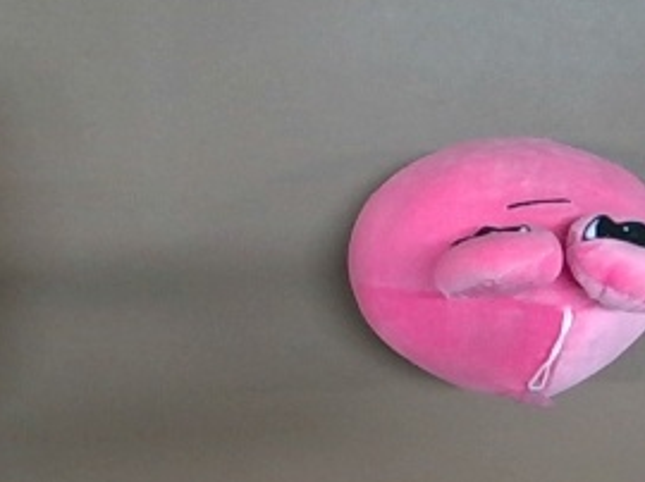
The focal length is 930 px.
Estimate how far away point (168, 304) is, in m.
0.64
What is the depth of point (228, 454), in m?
0.66
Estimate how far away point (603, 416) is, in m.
0.64
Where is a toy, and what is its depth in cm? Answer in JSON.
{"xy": [510, 261], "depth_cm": 43.6}
